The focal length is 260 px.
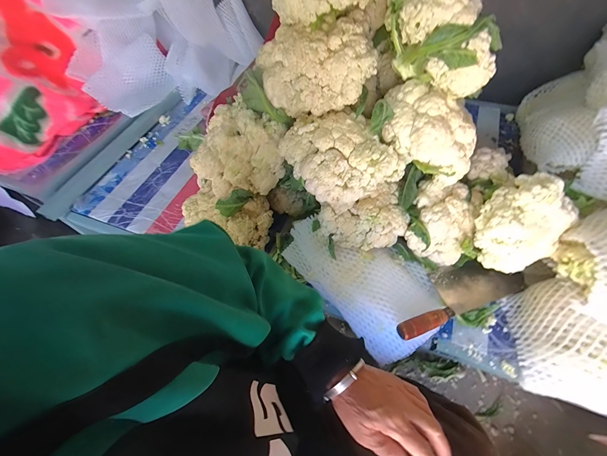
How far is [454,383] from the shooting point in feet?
2.578

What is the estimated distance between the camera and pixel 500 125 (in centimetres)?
78.2

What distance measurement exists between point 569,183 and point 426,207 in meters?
0.276

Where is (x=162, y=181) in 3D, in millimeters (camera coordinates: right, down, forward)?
(-382, -126, 714)

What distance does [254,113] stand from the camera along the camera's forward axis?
49.8cm

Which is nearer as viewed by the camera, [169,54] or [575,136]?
[575,136]

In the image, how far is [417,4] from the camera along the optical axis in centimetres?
32.5

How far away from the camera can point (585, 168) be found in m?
0.465

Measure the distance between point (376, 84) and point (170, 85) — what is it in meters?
0.687

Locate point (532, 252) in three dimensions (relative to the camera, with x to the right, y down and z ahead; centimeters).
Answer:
(37.3, 4.0, 43.0)

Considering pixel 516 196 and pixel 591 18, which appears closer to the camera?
pixel 516 196

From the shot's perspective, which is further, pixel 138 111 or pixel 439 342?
pixel 138 111

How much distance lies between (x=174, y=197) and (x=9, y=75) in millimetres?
556

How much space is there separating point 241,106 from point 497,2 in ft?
2.363

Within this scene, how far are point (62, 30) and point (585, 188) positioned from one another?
4.296 ft

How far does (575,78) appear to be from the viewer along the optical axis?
0.669 metres

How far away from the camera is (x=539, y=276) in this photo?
0.521 metres

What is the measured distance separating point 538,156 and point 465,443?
532 millimetres

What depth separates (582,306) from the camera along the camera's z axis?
15.49 inches

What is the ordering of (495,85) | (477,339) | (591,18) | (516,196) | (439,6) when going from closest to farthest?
(439,6) < (516,196) < (477,339) < (591,18) < (495,85)

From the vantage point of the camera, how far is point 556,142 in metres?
0.513

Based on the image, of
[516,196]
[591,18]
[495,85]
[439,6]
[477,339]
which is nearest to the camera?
[439,6]

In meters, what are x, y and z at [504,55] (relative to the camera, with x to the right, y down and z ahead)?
(0.565, -0.484, 0.741)
